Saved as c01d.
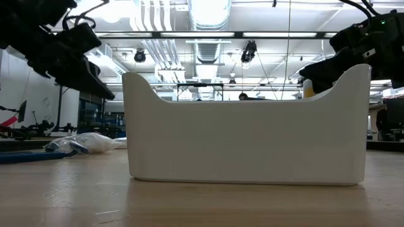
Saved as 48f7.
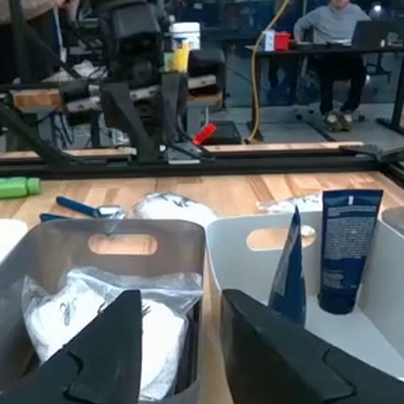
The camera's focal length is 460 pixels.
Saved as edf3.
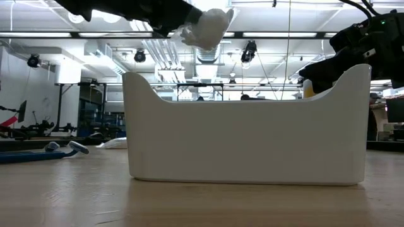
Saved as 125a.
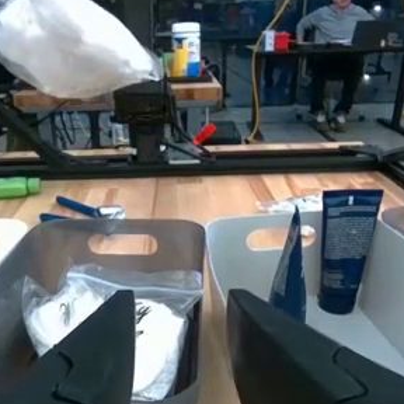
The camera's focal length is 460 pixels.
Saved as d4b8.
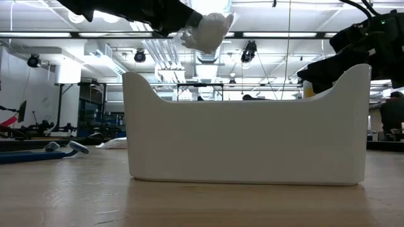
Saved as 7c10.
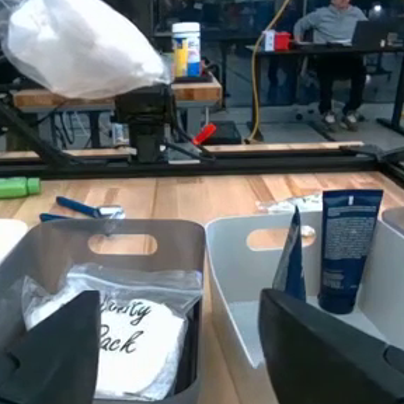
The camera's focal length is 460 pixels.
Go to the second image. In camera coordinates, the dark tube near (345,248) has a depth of 0.355 meters.
